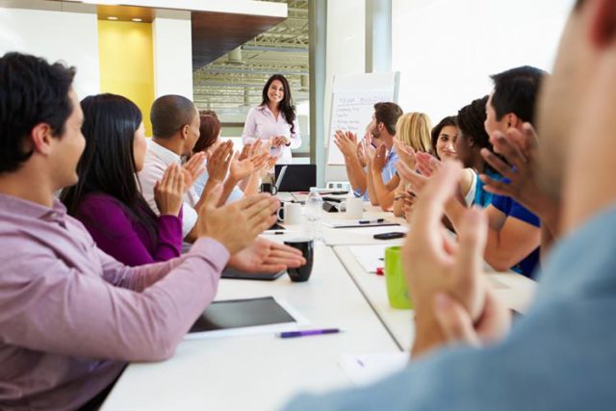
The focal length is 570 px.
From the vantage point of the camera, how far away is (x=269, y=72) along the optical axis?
1443 centimetres

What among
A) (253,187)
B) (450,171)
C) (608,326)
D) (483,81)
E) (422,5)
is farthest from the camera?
(422,5)

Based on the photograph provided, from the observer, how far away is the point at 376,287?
1479 mm

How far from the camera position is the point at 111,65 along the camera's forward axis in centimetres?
577

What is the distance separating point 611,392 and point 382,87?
5.36 meters

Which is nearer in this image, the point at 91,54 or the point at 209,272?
the point at 209,272

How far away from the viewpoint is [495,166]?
57.1 inches

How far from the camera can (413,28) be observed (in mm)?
5367

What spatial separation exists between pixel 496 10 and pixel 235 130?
43.0 ft

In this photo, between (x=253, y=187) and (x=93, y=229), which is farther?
(x=253, y=187)

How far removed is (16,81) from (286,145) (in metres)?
4.13

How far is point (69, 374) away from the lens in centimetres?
107

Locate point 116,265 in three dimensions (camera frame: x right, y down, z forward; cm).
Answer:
(-49, 15, 148)

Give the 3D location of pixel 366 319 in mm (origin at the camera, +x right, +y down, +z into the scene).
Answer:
(124, 243, 1224)

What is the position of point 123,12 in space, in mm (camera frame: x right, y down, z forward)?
(-1825, -1906, 5672)

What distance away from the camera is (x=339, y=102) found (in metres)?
5.95

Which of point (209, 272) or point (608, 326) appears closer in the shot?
point (608, 326)

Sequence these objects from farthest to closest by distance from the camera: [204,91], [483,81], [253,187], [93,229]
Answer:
[204,91] → [483,81] → [253,187] → [93,229]

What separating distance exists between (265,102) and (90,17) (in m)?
1.89

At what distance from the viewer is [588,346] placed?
0.27 meters

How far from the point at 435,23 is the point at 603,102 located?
15.9 ft

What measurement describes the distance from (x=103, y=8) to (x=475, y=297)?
5.76 m

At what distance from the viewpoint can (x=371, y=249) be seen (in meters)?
1.98
